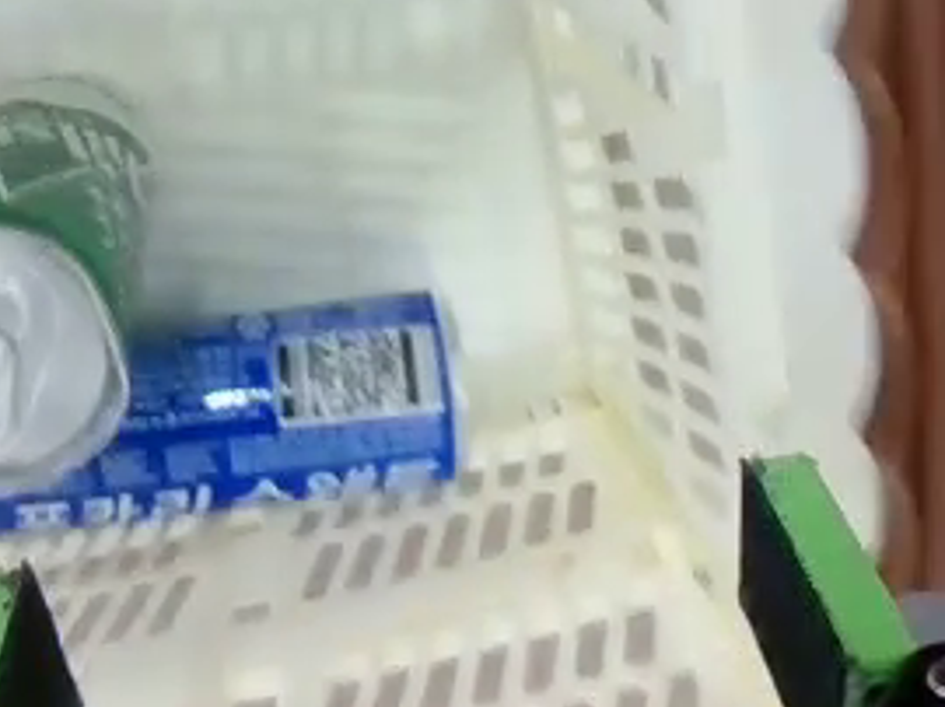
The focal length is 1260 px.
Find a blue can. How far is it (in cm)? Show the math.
Position in the image: (316, 400)
Opposite edges: (197, 331), (217, 508)
Size in pixels = sqrt((217 - 197)^2 + (508 - 331)^2) = 178 px
Real size: about 4.8 cm
Distance = focal length * real size / size in pixels = 1260 * 4.8 / 178 = 34.0 cm
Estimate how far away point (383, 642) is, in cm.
27.9
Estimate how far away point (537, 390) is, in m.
0.362
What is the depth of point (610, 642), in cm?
26.2
